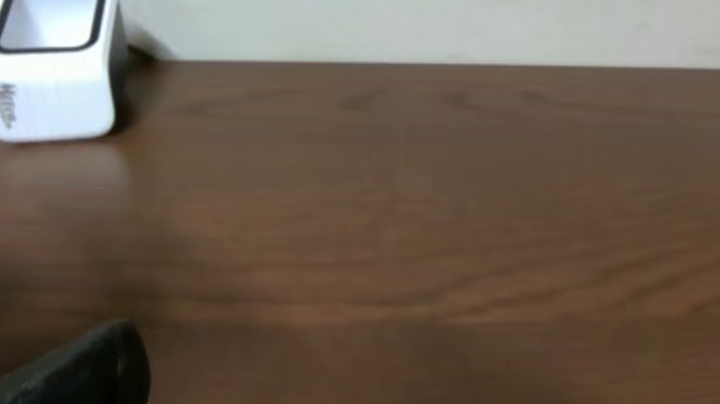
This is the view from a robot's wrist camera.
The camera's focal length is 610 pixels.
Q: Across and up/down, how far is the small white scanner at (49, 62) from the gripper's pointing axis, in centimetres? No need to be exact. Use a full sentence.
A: The alignment correction needed for the small white scanner at (49, 62) in the gripper frame is 28 cm left and 5 cm down.
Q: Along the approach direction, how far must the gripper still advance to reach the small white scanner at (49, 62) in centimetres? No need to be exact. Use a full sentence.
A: Measured along the approach axis, the fingertips are short of the small white scanner at (49, 62) by 34 cm.
